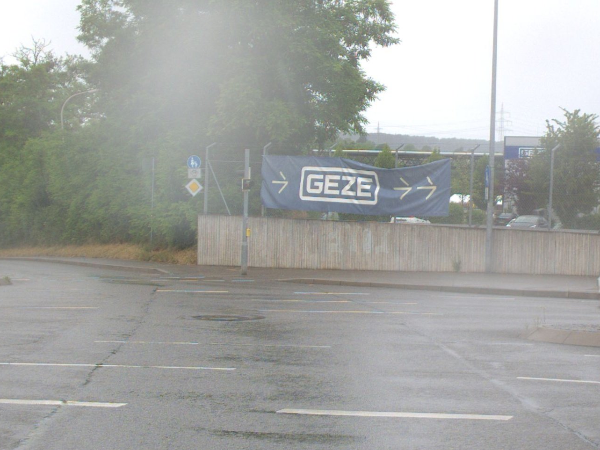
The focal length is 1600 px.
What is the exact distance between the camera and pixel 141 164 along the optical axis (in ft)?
211

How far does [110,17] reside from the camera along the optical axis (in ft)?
194

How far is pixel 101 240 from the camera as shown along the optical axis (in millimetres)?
70882

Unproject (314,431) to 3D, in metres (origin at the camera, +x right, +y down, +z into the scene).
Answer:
(0.11, 1.45, 11.38)

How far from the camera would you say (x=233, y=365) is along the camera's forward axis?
653 inches

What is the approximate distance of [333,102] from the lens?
164ft

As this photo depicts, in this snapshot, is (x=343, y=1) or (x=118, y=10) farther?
(x=118, y=10)

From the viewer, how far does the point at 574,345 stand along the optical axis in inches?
782

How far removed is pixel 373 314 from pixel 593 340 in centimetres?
676

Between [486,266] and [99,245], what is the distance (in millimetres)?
32076

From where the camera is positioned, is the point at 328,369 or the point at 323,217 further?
the point at 323,217

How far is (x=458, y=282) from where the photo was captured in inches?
1393

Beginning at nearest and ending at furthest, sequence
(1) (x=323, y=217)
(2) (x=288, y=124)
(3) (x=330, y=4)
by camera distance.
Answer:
(1) (x=323, y=217)
(2) (x=288, y=124)
(3) (x=330, y=4)

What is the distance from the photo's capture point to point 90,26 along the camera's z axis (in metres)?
59.4

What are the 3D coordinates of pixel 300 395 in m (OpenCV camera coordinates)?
(0.00, 1.44, 13.72)

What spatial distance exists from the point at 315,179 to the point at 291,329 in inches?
907

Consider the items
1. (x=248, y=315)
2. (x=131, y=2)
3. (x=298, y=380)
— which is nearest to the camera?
(x=298, y=380)

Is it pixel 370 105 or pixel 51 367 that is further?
pixel 370 105

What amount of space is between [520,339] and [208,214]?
98.7 feet

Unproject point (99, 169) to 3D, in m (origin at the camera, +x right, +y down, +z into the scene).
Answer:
(-8.92, -2.47, 71.74)

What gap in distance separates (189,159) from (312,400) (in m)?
41.4

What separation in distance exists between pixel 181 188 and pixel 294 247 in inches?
381

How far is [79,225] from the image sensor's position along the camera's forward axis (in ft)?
244
